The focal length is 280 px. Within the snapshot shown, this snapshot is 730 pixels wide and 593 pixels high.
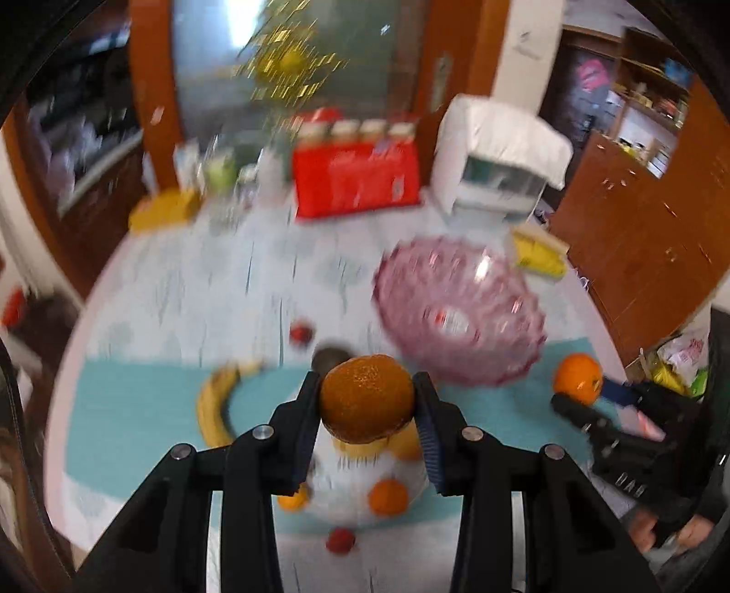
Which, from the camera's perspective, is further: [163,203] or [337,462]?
[163,203]

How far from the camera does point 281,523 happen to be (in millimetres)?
230

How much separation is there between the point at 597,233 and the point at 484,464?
2.275 meters

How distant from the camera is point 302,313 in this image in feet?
1.390

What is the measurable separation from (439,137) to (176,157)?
66.0 cm

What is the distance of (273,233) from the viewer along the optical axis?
54.4 cm

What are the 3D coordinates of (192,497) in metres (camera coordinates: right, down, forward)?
(-0.047, 0.054, 0.051)

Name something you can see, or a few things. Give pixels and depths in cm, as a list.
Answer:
- white cloth-covered appliance (498, 150): 44.8 cm
- red box (356, 178): 53.6 cm
- white plate (356, 489): 26.8 cm
- dull orange tangerine (365, 400): 9.4 cm

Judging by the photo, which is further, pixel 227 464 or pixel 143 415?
pixel 143 415

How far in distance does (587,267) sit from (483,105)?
6.297 ft

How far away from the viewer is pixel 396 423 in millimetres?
98

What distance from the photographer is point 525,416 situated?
1.110 feet

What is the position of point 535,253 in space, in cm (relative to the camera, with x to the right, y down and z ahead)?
(35.5, -9.4, 50.7)

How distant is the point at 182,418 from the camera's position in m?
0.291

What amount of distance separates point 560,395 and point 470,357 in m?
0.241

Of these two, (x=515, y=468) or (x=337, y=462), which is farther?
(x=337, y=462)

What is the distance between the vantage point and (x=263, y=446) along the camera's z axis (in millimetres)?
69

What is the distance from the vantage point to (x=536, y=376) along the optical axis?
1.258ft
